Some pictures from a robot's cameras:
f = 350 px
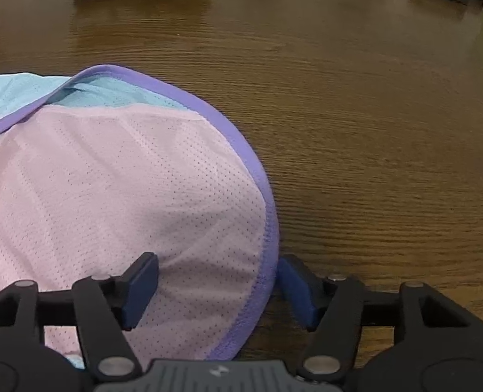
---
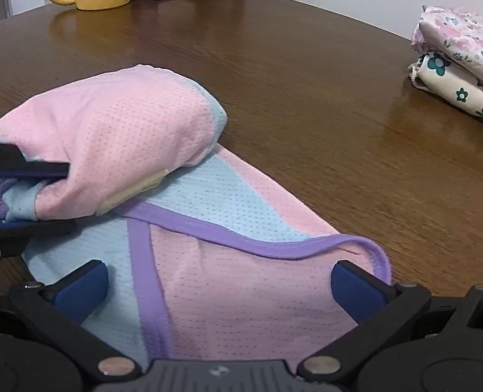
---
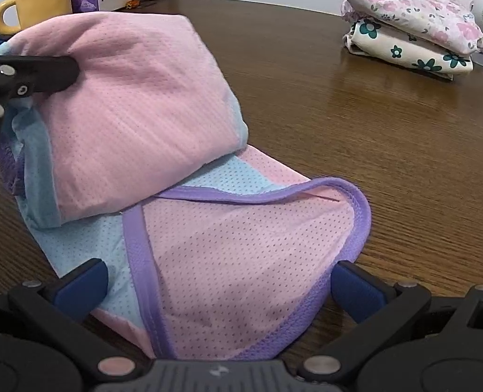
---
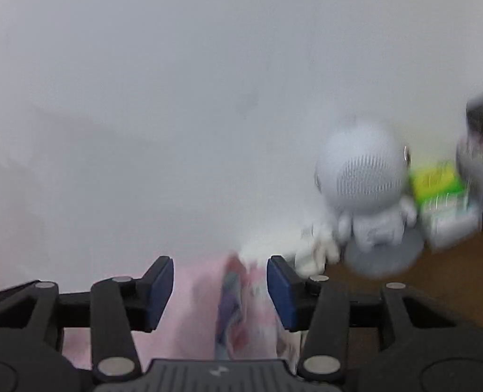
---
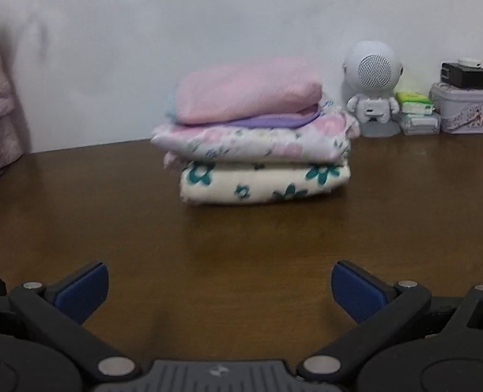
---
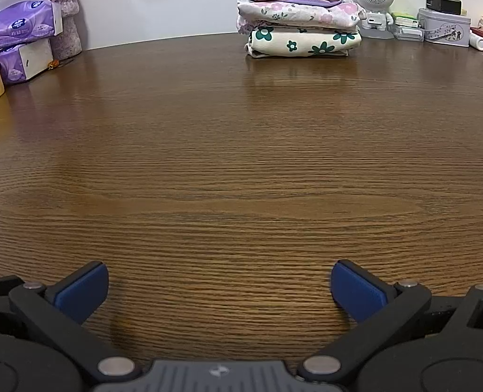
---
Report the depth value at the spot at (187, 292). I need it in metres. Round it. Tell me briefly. Maybe 0.16 metres.
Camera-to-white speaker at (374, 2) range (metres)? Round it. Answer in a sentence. The white speaker at (374, 2) sits about 0.56 metres away.
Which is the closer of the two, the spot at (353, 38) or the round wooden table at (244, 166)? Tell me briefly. The round wooden table at (244, 166), it seems.
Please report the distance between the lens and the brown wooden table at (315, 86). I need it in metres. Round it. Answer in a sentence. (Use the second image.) The camera is 0.32 metres from the brown wooden table at (315, 86).
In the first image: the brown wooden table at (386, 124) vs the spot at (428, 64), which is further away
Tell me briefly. Probably the spot at (428, 64).
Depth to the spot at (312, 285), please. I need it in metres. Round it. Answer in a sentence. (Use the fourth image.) That's 0.10 metres.
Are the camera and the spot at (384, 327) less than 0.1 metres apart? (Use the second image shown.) yes
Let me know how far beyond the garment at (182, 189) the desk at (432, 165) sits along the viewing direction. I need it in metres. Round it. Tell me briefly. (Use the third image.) 0.04 metres, approximately.
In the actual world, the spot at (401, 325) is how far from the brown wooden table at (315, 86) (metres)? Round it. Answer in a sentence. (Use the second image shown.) I'd say 0.28 metres.
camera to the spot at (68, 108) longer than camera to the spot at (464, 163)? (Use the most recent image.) yes
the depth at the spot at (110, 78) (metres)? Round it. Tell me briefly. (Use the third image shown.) Looks like 0.16 metres.
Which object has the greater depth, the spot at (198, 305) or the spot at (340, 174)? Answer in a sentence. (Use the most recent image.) The spot at (340, 174) is more distant.
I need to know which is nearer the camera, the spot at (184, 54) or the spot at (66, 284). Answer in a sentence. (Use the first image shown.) The nearer one is the spot at (66, 284).
